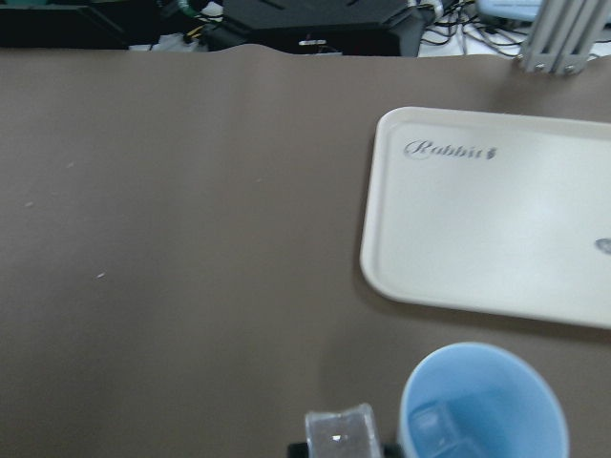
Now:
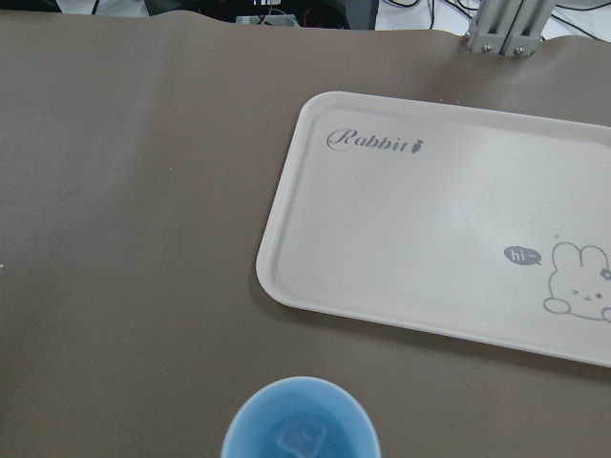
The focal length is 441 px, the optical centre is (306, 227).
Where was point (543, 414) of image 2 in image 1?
out of view
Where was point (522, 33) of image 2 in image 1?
[573, 52]
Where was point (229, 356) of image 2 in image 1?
[345, 350]
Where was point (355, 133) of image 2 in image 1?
[431, 143]
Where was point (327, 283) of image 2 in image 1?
[430, 278]
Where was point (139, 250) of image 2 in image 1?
[239, 254]
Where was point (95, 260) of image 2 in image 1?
[197, 265]
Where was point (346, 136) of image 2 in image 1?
[422, 147]
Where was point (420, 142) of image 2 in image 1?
[494, 149]
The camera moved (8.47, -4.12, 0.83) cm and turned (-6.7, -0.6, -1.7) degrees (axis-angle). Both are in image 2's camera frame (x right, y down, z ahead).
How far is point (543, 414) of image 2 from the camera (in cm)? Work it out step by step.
In image 1: out of view, so can't triangulate
Depth ≈ 29.2 cm
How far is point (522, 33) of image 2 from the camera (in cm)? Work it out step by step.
In image 1: (573, 52)
Lens distortion: small
Corrected for the turn = (573, 52) rotated by (6.7, 0.6, 1.7) degrees = (601, -4)
Disparity in x = 601 - 522 = 79 px
Pixels from centre = 601 - 306 = 295 px
Depth = (focal length × move right - pixels from centre × move ahead) / disparity = (441 × 8.47 - 295 × 0.83) / 79 = (3735.27 - 244.85) / 79 = 3490.42 / 79 = 44.2 cm
